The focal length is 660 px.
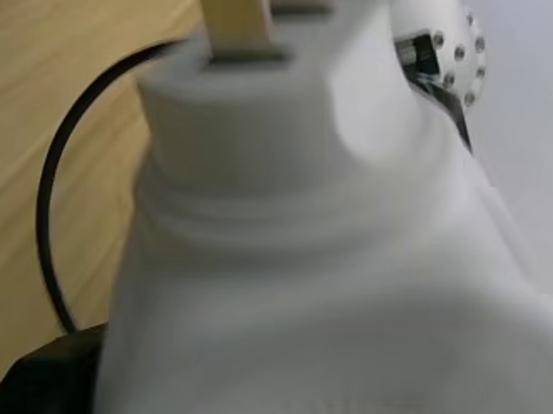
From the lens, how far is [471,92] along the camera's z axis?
310 millimetres

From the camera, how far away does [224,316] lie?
61 millimetres

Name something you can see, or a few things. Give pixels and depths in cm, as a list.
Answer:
- heater (339, 369): 6.2 cm

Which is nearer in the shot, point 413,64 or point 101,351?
point 101,351

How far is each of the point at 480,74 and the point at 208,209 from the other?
0.920 feet

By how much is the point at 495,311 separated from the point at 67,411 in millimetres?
45

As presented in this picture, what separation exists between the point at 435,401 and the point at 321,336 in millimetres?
15

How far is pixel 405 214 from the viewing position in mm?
60

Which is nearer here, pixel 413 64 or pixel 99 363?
pixel 99 363

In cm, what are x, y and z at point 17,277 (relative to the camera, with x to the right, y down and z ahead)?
(-12.6, 3.5, 32.6)

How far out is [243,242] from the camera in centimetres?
6.2

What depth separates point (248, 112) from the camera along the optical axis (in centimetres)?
5.8

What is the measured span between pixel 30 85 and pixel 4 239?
0.287 ft

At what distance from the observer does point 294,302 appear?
2.32 inches

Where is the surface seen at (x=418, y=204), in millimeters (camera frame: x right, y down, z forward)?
(13, 0, 60)

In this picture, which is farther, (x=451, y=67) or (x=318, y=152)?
(x=451, y=67)

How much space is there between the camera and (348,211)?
60 mm

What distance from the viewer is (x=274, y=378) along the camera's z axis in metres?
0.062
